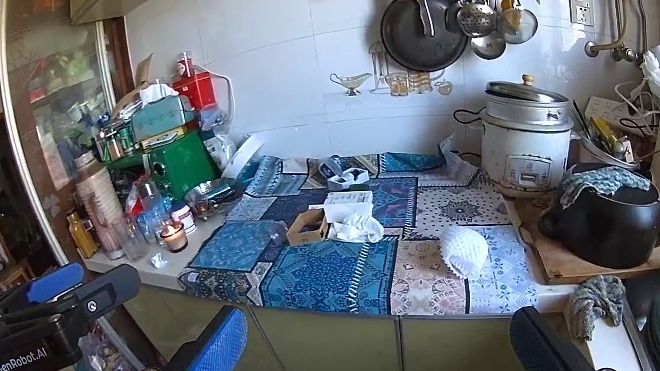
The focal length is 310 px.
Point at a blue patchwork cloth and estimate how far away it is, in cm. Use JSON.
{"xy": [335, 277], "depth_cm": 58.0}
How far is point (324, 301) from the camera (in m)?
0.549
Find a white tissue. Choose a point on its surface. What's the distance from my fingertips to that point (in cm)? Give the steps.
Where the fingertips would meet: pixel (379, 309), depth ≈ 12.9 cm
White tissue: pixel (465, 251), depth ≈ 51.7 cm
Ahead = object depth - fingertip depth = 51.7 - 12.9 = 38.8 cm
Right of the fingertips ≈ 15.1 cm
Down from the fingertips ≈ 1.3 cm
Total distance = sqrt(ahead^2 + right^2 + down^2) = sqrt(38.8^2 + 15.1^2 + 1.3^2) = 41.7 cm
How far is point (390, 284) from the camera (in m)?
0.549
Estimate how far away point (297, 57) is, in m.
0.855
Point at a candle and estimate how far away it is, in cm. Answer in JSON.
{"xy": [172, 233], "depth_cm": 69.4}
